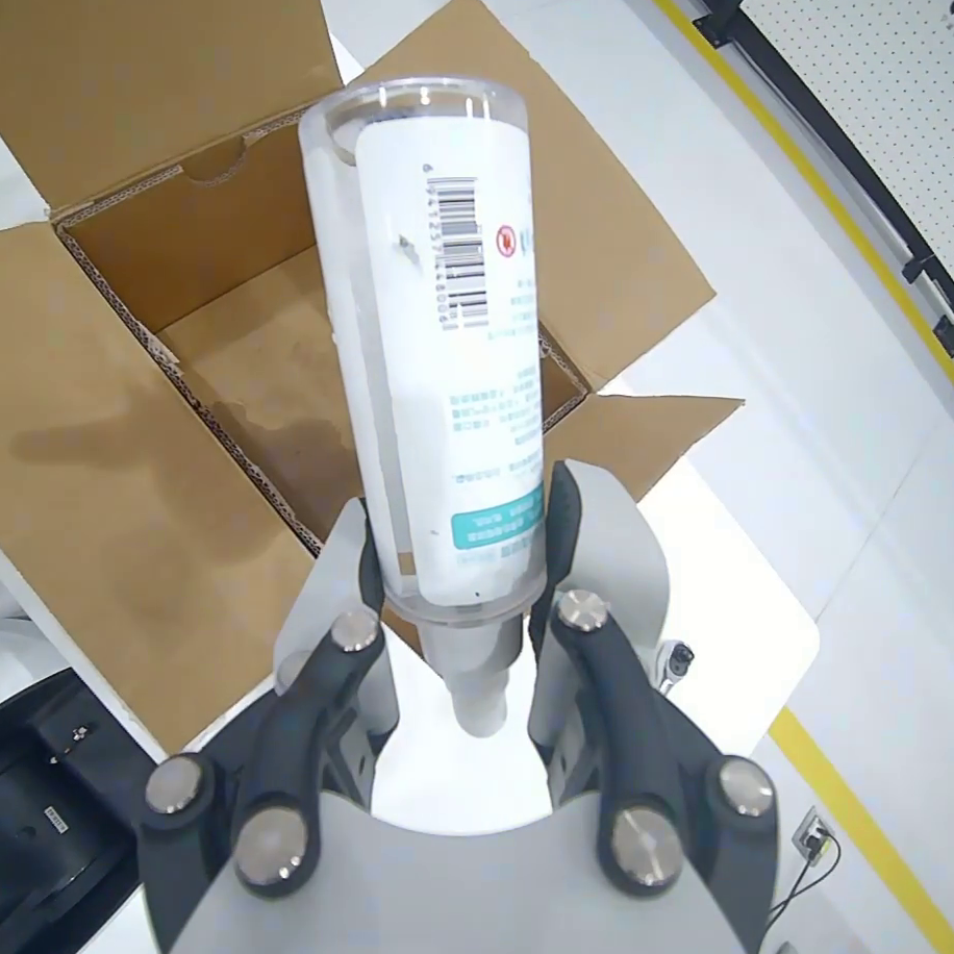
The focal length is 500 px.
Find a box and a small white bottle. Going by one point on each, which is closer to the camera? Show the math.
Box: pixel (120, 378), depth ≈ 27.7 cm
Small white bottle: pixel (417, 172), depth ≈ 7.6 cm
Compare the depths: 7.6 < 27.7
Closer to the camera: small white bottle
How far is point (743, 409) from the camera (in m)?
1.454
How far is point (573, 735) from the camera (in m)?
0.080
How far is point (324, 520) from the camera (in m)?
0.454
